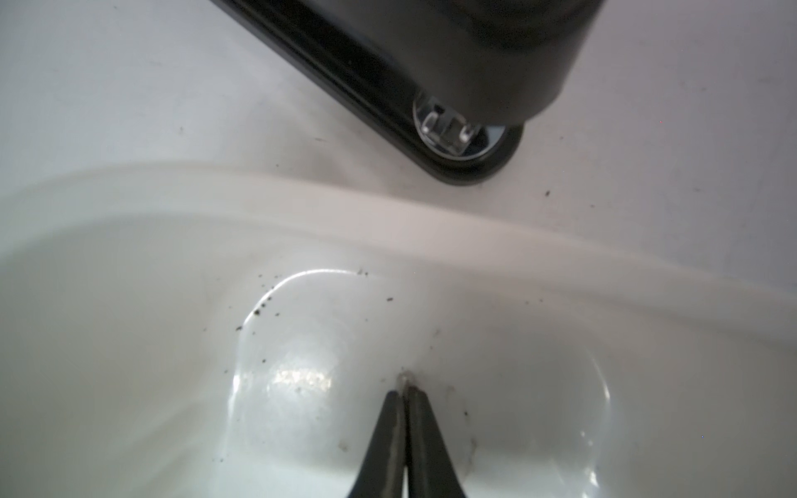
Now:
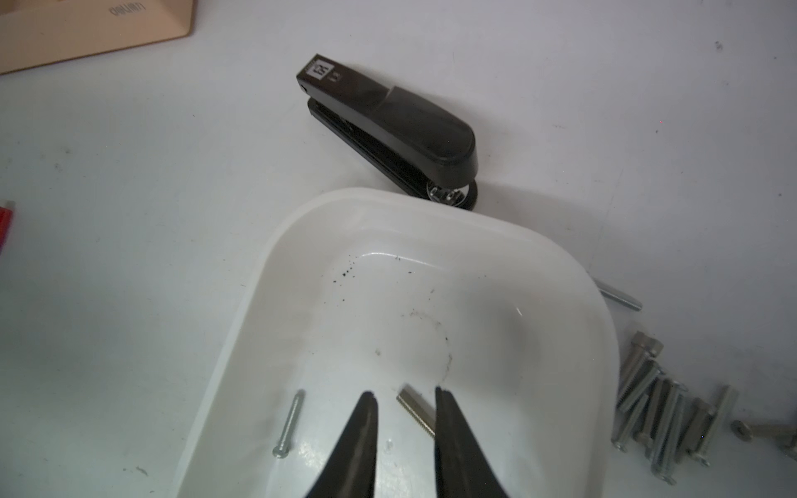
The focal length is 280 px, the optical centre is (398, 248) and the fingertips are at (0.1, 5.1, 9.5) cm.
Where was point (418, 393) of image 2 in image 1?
out of view
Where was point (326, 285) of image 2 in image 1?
[222, 340]
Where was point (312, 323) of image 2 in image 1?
[205, 418]
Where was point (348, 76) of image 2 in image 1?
out of view
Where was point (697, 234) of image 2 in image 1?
out of view
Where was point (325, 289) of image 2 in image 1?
[221, 348]
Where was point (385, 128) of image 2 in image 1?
out of view
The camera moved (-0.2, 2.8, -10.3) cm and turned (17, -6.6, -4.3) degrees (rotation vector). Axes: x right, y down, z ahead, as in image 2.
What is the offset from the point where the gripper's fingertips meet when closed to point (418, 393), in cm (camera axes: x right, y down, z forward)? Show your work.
In image 1: out of view, so can't triangulate
Depth ≈ 17.2 cm
Right of the camera ≈ 1.2 cm
Down from the camera ≈ 8.3 cm
From the fingertips = (right, down, depth) − fingertips = (1.2, 8.3, 17.2) − (0.1, 5.1, 9.5) = (1.1, 3.2, 7.7) cm
Between the fingers? no
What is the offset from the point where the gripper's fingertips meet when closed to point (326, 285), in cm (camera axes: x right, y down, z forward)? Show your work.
In image 1: (222, 340)
Lens distortion: small
With the camera's turn undone = (222, 340) rotated by (-17, 6.6, 4.3) degrees = (233, 420)
Shift in y = 420 − 285 = 135 px
Pixels from centre = 420 − 248 = 172 px
Depth = (focal length × move down − pixels from centre × move ahead) / shift = (280 × 2.8 − 172 × (-10.3)) / 135 = (784 − (-1771.6)) / 135 = 2555.6 / 135 = 18.9 cm
Right of the camera = (x − centre x) × depth / focal length = (326 − 398) × 18.9 / 280 = -4.9 cm
Down from the camera = (y − centre y) × depth / focal length = (285 − 248) × 18.9 / 280 = 2.5 cm
From the fingertips = (right, down, depth) − fingertips = (-4.9, 2.5, 18.9) − (0.1, 5.1, 9.5) = (-5.0, -2.6, 9.4) cm
Between the fingers? no
